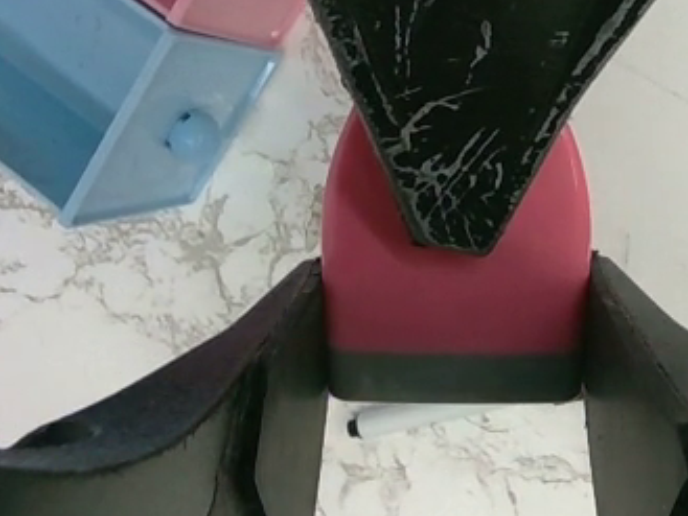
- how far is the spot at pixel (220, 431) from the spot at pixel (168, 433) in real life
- 0.006 m.
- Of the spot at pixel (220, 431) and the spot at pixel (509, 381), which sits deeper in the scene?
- The spot at pixel (509, 381).
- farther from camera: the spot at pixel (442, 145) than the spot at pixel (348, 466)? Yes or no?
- No.
